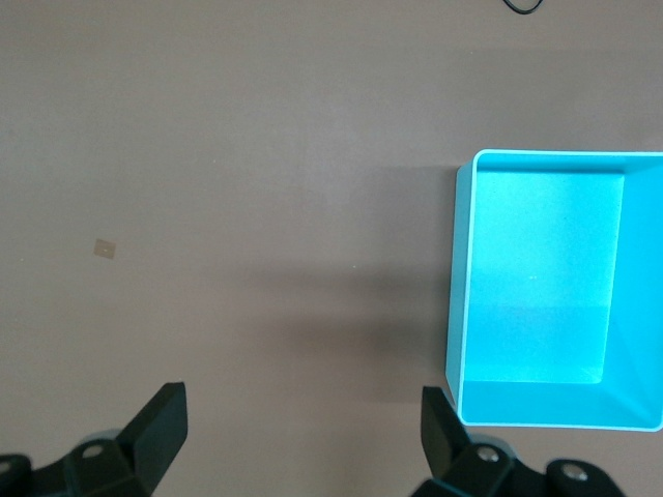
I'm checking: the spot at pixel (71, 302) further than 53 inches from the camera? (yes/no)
No
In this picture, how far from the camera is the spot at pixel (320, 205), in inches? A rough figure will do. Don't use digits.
Twenty-one inches
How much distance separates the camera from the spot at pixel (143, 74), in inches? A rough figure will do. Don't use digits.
Twenty-one inches
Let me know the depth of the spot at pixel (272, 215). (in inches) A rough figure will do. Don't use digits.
Twenty-two inches
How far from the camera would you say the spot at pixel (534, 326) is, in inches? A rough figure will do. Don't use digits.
Twenty-two inches
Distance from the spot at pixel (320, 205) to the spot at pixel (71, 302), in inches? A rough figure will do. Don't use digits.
Fifteen inches
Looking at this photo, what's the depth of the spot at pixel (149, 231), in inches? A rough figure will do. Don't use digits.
Twenty-two inches
